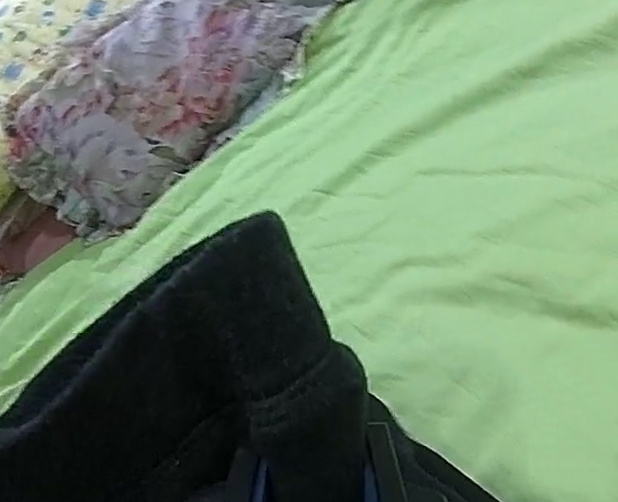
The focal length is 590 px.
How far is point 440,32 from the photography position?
43.7 cm

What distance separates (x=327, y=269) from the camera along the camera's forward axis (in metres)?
0.364

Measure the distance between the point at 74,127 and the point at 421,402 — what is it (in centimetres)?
62.2

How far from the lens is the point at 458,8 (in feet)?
1.422

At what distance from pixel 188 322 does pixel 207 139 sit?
2.056ft

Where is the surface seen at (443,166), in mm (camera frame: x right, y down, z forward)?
(83, -53, 348)

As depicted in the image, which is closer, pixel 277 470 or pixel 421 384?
pixel 277 470

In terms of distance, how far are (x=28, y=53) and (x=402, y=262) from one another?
0.697m

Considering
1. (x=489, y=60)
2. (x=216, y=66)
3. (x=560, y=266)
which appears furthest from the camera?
(x=216, y=66)

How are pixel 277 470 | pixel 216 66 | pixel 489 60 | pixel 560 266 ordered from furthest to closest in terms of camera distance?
1. pixel 216 66
2. pixel 489 60
3. pixel 560 266
4. pixel 277 470

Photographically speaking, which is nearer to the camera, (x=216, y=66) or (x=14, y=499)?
(x=14, y=499)

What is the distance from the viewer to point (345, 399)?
0.108m

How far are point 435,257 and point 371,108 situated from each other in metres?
0.202

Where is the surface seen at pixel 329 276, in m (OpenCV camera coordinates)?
(0.013, 0.016, 0.357)

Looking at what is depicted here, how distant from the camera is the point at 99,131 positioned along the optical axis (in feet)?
2.303

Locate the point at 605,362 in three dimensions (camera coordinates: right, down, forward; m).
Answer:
(0.109, 0.039, 0.190)

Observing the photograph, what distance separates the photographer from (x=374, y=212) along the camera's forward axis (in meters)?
0.369

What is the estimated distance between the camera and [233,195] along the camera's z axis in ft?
1.830

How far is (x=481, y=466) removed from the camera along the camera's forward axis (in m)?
0.198

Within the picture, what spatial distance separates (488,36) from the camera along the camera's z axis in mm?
383

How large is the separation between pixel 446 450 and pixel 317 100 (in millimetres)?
421

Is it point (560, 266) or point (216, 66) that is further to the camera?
point (216, 66)

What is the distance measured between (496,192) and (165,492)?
0.790 feet
